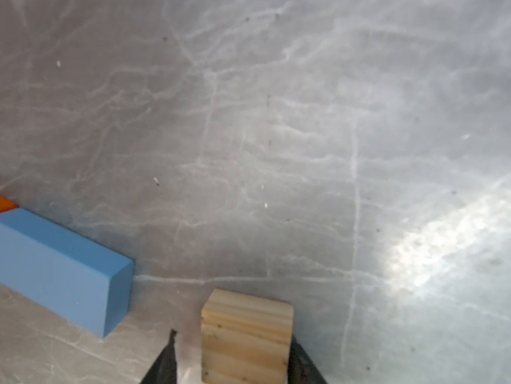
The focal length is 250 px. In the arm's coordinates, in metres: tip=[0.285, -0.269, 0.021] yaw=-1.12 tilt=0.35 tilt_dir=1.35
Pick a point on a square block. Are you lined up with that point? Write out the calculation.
Square block: pixel (245, 346)
Going straight down, the gripper lands at: (234, 358)
Offset right in the image: about 0.006 m
Offset up in the image: about 0.013 m
Image right, in the arm's axes = (cos(yaw), sin(yaw)) = (cos(-1.12), sin(-1.12)) = (0.436, -0.900)
Image up, in the arm's axes = (-sin(yaw), cos(yaw)) = (0.900, 0.436)
Move = offset right * image right + offset up * image up = 0.006 * (0.436, -0.900) + 0.013 * (0.900, 0.436) = (0.014, 0.000) m
Target = tip + move = (0.285, -0.269) + (0.014, 0.000) = (0.299, -0.269) m
Distance to move = sqrt(0.014^2 + 0.000^2) = 0.014 m
Lined up (within 0.02 m)? 0.014 < 0.02, so yes
